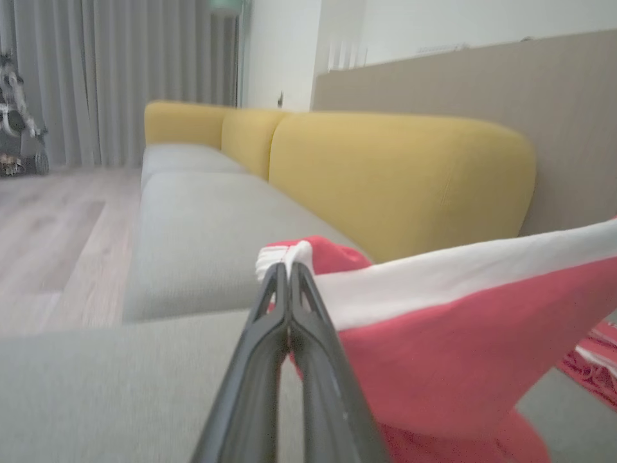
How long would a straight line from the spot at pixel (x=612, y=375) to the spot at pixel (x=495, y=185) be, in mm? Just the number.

437

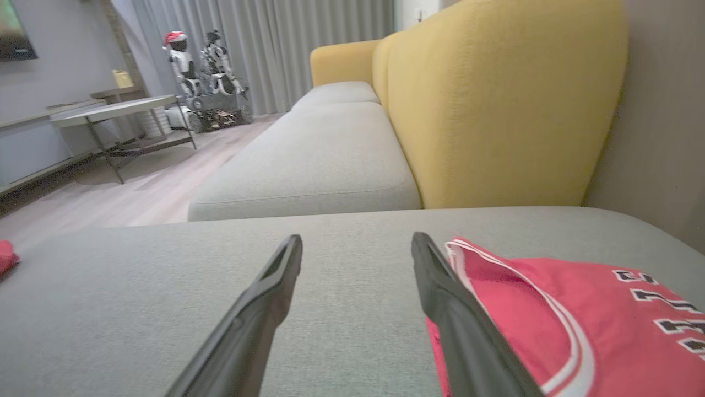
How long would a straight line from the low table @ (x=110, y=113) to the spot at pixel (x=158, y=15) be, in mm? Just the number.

2330

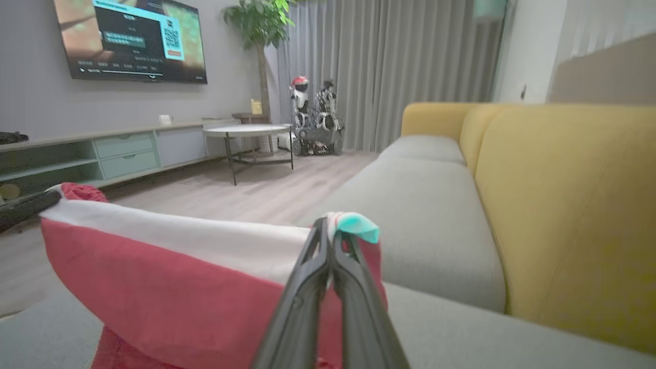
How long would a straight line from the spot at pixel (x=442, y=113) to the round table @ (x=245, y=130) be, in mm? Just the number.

1907

